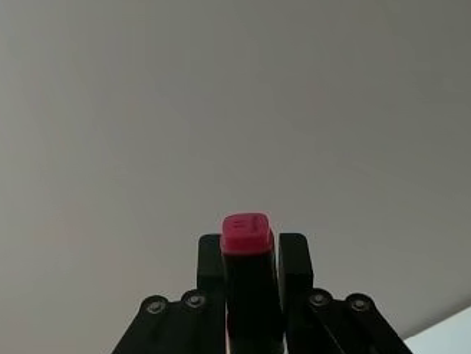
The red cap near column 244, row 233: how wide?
1.3 centimeters

